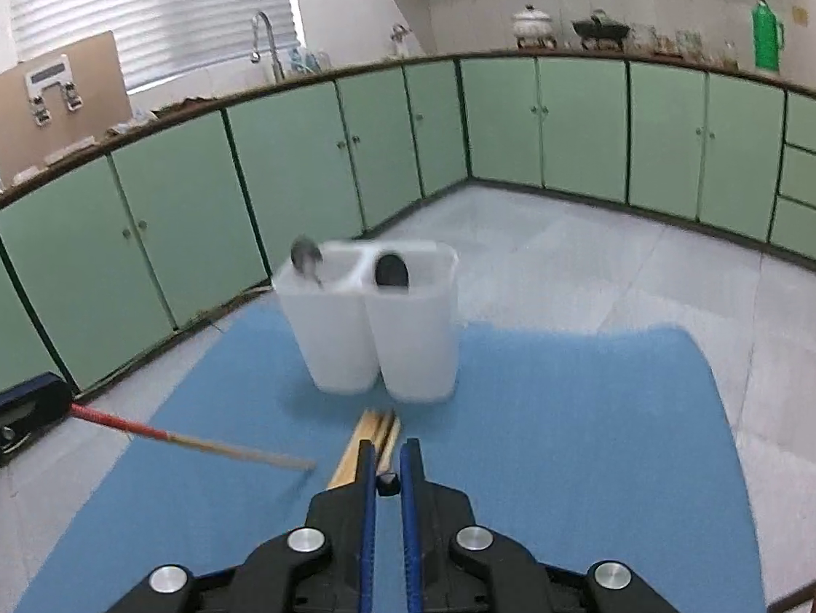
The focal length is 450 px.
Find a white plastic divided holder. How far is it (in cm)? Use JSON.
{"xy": [327, 319], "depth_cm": 36.6}
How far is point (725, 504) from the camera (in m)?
0.249
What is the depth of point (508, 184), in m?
2.384
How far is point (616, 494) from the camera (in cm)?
28.7
